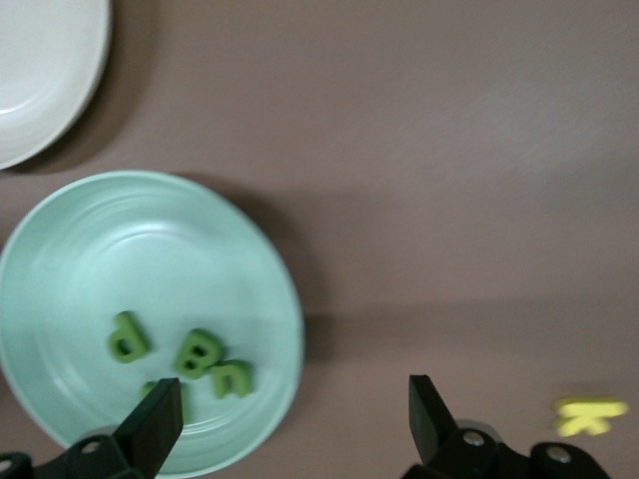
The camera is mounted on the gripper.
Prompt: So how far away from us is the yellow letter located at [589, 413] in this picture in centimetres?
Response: 23.4

